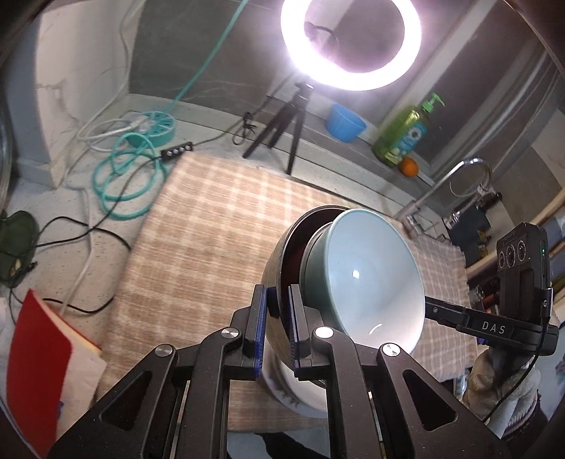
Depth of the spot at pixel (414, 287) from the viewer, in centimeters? It's about 15.2 cm away.
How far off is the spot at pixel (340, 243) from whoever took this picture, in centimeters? It's about 14.7 cm away.
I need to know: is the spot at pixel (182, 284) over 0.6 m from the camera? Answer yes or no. No
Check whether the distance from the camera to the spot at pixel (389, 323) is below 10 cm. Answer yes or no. No
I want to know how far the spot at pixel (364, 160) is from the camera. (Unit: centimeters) The depth is 56.4 cm.
